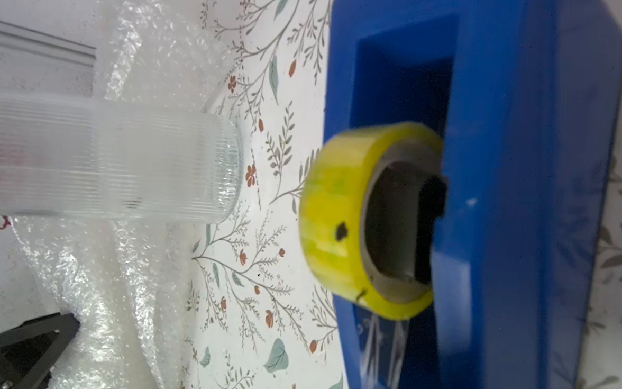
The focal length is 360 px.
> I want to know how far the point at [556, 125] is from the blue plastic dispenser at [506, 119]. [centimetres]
Around 1.5cm, point to point.
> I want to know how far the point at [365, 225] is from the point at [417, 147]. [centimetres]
Around 2.1cm, point to point.
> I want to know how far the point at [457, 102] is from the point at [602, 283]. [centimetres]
Around 7.9cm, point to point.
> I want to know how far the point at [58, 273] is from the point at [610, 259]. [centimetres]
Around 41.3cm, point to point.
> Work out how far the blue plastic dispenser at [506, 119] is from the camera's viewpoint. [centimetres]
Roughly 5.8cm from the viewpoint.
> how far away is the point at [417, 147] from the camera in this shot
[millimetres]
Maybe 78mm.
